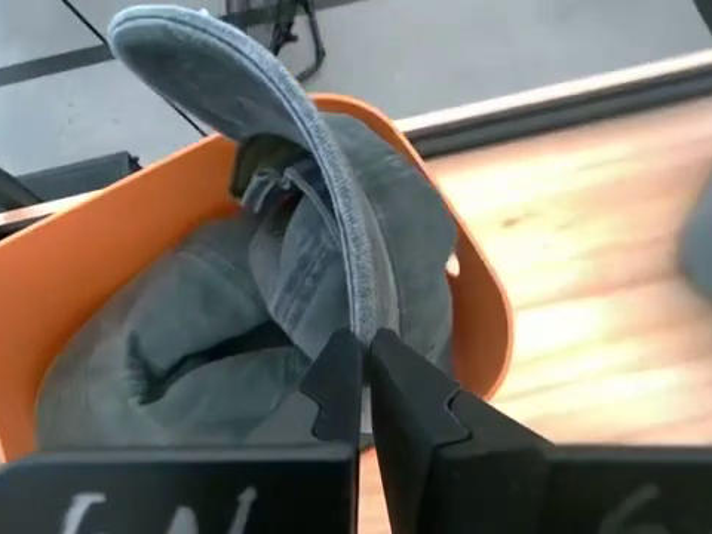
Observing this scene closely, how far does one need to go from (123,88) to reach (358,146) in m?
1.533

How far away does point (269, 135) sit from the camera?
15.0 centimetres

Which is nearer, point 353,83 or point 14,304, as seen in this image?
point 14,304

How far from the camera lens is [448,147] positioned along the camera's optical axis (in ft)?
1.247

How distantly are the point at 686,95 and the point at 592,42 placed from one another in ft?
4.306

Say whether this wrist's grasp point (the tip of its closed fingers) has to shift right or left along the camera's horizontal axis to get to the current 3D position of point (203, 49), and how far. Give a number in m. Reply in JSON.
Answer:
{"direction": "left", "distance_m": 0.040}

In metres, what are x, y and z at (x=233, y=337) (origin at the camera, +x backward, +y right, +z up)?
(-0.271, -0.070, -0.040)

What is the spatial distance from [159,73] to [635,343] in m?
0.341

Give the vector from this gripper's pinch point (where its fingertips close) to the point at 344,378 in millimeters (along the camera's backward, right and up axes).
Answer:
(31, -4, 2)

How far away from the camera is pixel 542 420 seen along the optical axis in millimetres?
326

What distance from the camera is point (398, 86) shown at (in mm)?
1452

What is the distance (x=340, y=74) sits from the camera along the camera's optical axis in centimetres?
146.4

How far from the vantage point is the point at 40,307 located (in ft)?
0.912

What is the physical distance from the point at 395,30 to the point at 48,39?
3.685ft

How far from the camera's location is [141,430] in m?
0.247

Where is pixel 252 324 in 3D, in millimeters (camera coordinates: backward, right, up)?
(-270, -59, -33)

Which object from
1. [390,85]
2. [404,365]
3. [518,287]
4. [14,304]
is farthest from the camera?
[390,85]

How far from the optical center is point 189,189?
0.278m

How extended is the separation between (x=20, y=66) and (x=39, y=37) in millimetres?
119

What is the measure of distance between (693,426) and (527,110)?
0.819ft

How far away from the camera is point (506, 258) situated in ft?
1.181

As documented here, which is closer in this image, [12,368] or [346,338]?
[346,338]

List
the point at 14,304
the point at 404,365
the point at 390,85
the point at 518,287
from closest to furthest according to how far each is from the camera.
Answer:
1. the point at 404,365
2. the point at 14,304
3. the point at 518,287
4. the point at 390,85

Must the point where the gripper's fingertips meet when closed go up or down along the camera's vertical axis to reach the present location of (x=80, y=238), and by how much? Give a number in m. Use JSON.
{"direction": "up", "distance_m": 0.037}

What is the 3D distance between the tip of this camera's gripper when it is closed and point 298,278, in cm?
4.6

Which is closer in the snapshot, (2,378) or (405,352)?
(405,352)

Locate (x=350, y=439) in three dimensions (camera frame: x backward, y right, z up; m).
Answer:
(-0.061, -0.001, -0.022)
